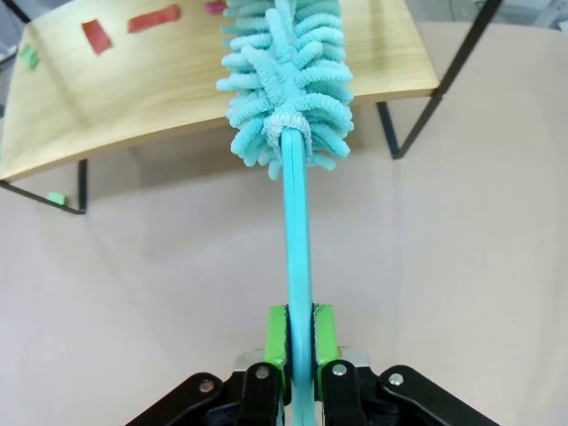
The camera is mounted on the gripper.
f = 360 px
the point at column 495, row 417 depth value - 33.6 centimeters
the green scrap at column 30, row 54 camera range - 28.8 centimeters
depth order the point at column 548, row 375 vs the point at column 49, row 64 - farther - the point at column 548, row 375
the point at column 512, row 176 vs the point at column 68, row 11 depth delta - 9.8 centimeters
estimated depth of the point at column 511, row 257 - 37.5 centimeters
